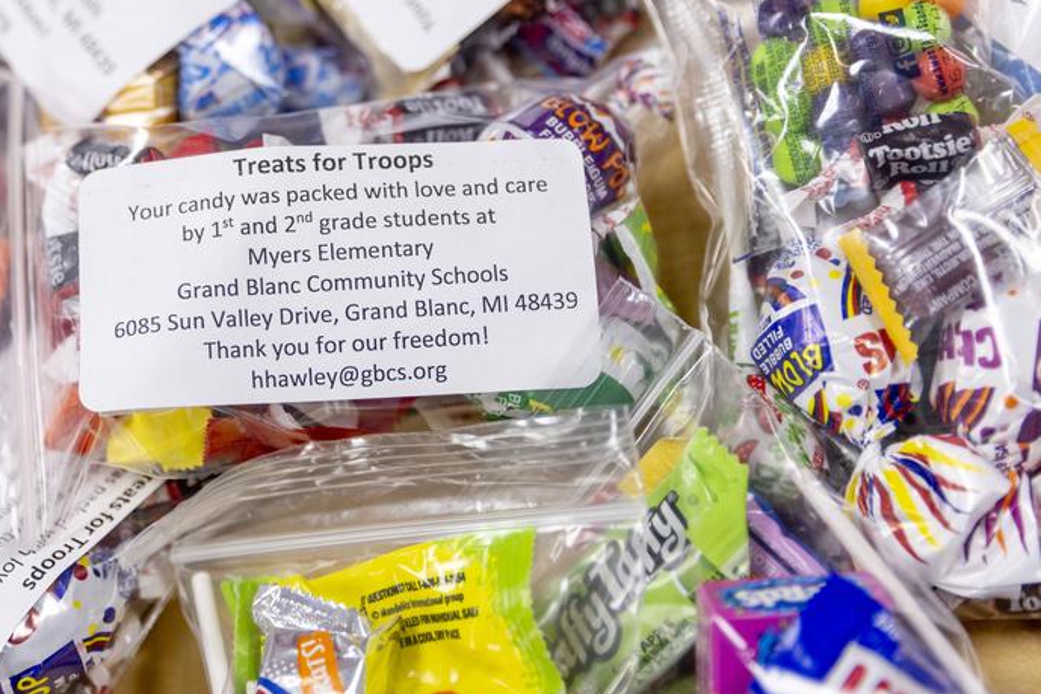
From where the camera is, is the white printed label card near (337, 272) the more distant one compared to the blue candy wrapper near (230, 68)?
nope

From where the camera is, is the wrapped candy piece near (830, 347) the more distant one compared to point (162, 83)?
nope

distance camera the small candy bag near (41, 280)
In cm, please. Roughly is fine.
That's 35 centimetres.

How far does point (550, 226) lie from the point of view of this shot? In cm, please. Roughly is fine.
Looks like 33 centimetres.

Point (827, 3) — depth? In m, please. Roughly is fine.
Roughly 0.34 metres.

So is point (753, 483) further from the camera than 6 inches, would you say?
yep

